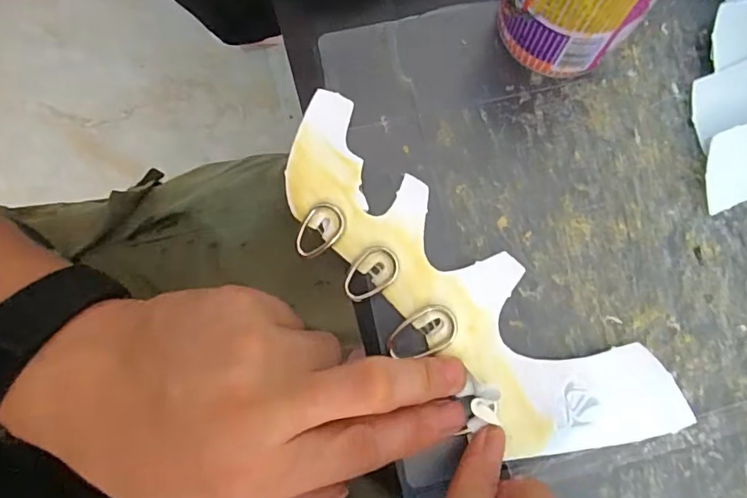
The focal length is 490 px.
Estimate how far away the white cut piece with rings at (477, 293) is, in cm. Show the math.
Edges: (305, 111), (686, 428)
True size ≈ 22.7 cm
Size in pixels = sqrt((686 - 305)^2 + (428 - 111)^2) = 496 px
Depth = focal length * true size / size in pixels = 490 * 22.7 / 496 = 22.4 cm
